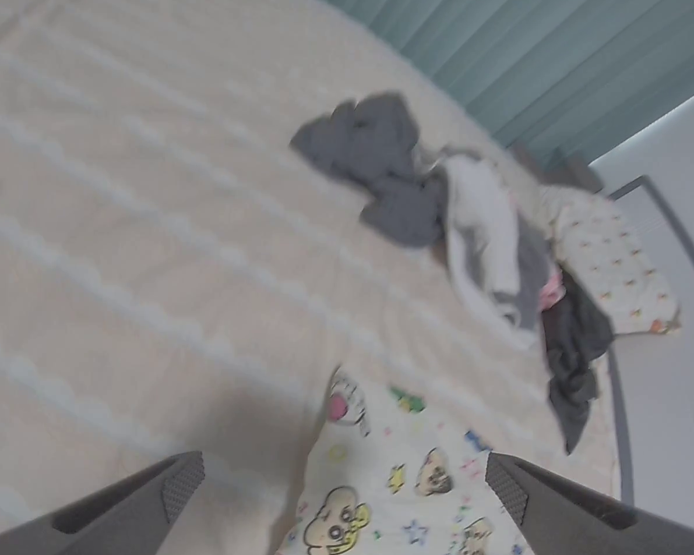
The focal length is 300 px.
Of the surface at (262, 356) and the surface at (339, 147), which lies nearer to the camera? the surface at (262, 356)
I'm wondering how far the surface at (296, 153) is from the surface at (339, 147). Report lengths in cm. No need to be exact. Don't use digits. five centimetres
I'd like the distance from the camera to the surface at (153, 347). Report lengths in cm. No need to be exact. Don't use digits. eighteen centimetres
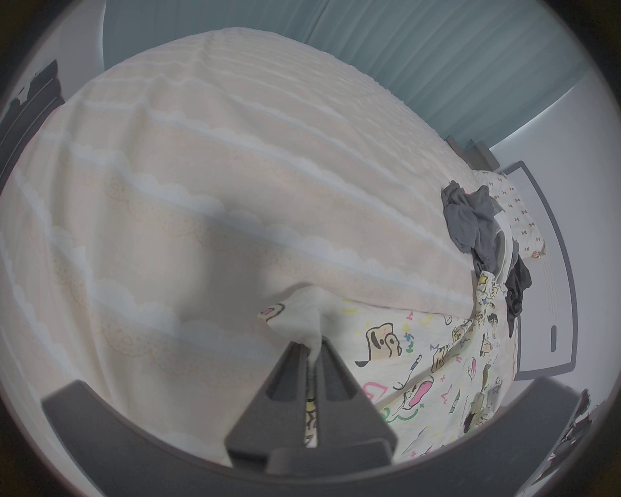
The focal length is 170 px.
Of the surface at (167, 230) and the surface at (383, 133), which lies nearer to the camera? the surface at (167, 230)
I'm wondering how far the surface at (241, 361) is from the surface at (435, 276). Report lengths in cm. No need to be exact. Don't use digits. twenty-four centimetres
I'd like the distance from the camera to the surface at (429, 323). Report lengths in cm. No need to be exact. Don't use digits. fourteen centimetres
